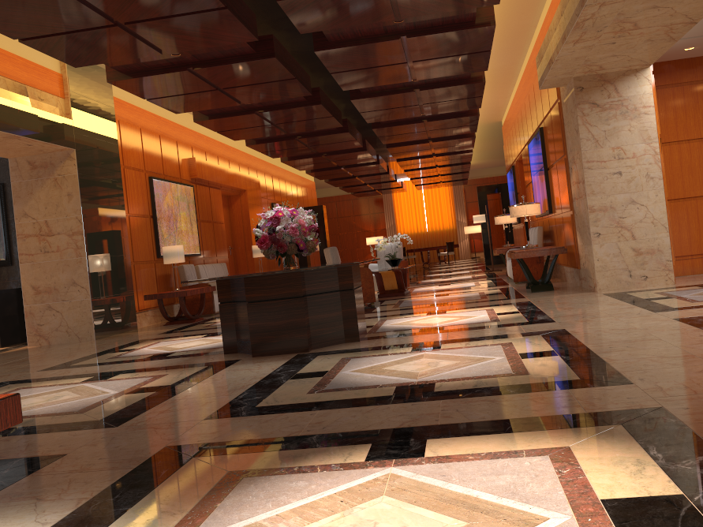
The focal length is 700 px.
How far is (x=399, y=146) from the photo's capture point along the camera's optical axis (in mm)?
16847

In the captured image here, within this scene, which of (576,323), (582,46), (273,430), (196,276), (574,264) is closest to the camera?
(273,430)

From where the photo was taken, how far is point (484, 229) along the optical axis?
71.3ft

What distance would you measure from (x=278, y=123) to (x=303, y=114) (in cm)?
77

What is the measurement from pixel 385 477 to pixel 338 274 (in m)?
4.06

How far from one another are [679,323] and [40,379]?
5476mm

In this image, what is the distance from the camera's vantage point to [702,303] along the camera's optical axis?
21.2 ft

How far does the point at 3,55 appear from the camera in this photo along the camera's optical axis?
8740mm

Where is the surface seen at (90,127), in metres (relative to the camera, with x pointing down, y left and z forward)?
(-2.04, 3.90, 10.52)

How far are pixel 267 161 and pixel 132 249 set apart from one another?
981 centimetres

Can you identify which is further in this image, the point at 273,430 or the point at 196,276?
the point at 196,276

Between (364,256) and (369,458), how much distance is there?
31213 mm

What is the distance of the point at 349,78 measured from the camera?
9776 mm

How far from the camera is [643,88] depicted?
857cm

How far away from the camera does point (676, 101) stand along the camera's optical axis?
9.57 metres

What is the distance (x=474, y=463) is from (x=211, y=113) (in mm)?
9909

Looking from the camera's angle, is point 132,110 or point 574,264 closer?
point 574,264

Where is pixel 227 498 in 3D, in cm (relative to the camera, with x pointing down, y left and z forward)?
(84, 44, 253)

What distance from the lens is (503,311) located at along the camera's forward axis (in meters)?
7.76

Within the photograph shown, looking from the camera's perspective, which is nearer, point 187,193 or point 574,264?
point 574,264

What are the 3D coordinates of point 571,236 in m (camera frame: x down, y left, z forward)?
(-0.39, -3.15, 9.92)

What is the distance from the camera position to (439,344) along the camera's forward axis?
18.9 ft

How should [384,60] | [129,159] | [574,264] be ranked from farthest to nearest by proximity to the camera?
[129,159]
[574,264]
[384,60]
